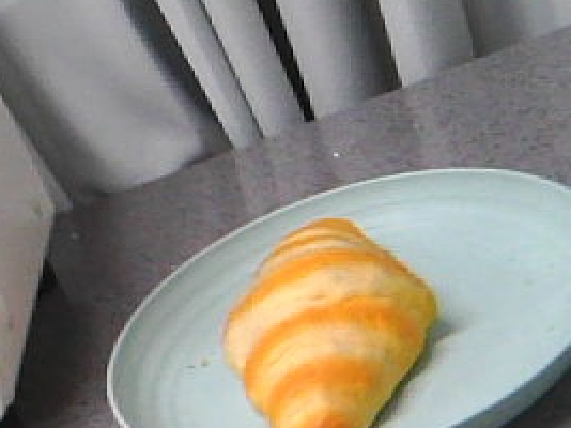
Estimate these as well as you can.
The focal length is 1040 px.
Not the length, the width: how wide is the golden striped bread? Approx. 2.7 inches.
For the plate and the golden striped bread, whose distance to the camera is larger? The plate.
